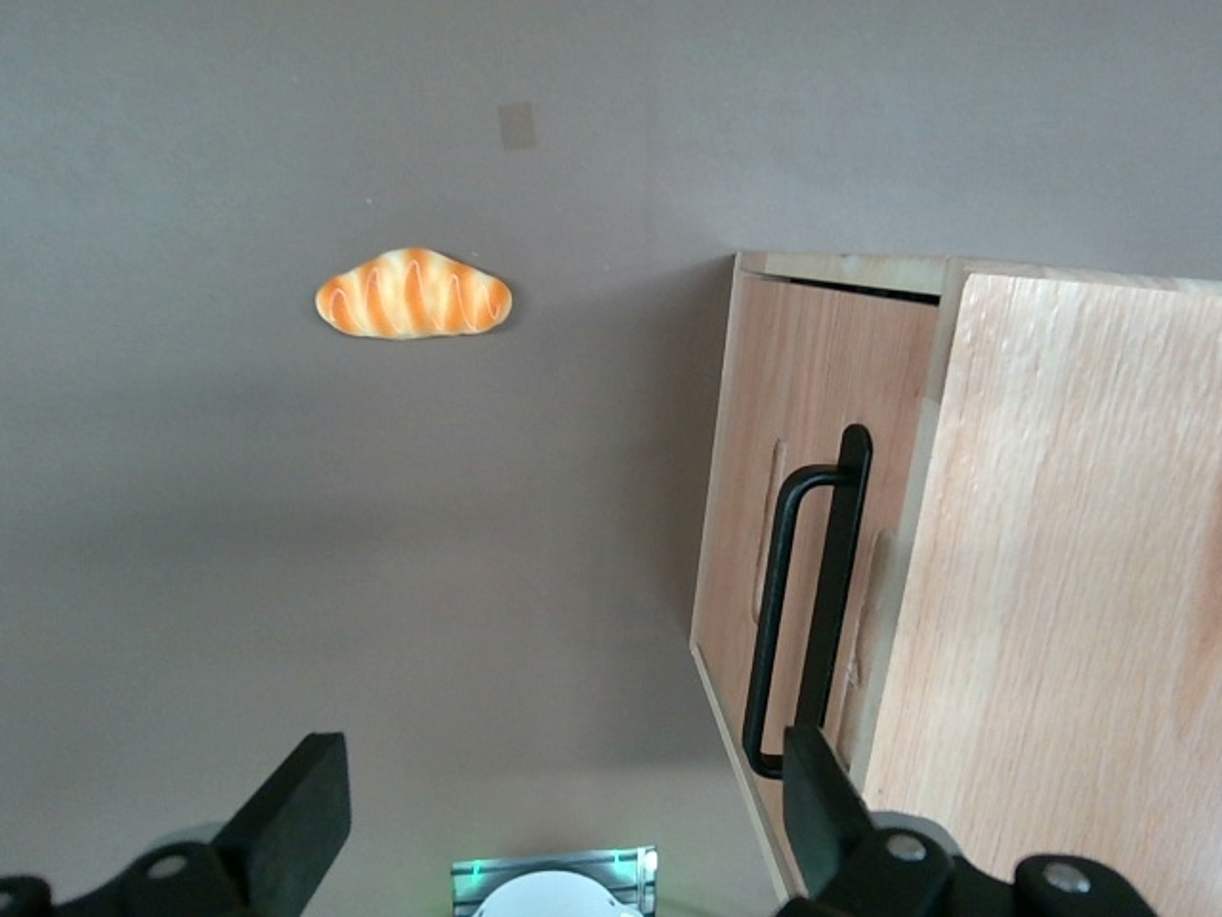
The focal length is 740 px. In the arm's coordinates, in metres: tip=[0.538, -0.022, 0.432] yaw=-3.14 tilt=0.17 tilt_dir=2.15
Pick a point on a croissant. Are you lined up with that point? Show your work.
Croissant: pixel (415, 295)
Where the gripper would land: (544, 368)
Offset right in the image: about -0.089 m
Offset up in the image: about 0.059 m
Image right, in the arm's axes = (cos(yaw), sin(yaw)) = (cos(-3.14), sin(-3.14)) = (-1.000, -0.002)
Image up, in the arm's axes = (-sin(yaw), cos(yaw)) = (0.002, -1.000)
Move = offset right * image right + offset up * image up = -0.089 * (-1.000, -0.002) + 0.059 * (0.002, -1.000) = (0.089, -0.059) m
New position = tip + move = (0.538, -0.022) + (0.089, -0.059) = (0.627, -0.081) m
Distance to move = sqrt(0.089^2 + (-0.059)^2) = 0.107 m
Lined up (within 0.02 m)? 0.107 >= 0.02, so no
